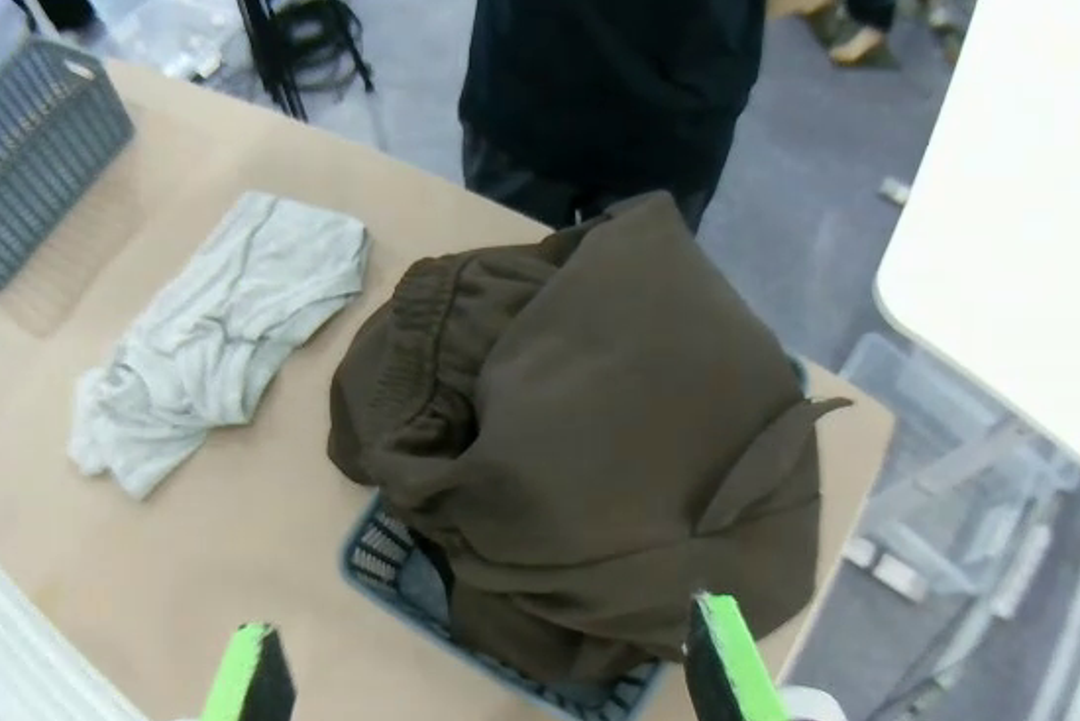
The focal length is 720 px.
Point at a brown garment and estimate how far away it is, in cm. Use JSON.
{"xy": [578, 450], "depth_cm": 35.6}
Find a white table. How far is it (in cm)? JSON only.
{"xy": [1053, 213], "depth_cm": 69.8}
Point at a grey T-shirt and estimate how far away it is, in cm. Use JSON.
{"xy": [216, 340], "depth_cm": 62.8}
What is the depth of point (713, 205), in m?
1.738
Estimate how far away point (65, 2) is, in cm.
195.3
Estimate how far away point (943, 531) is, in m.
1.459
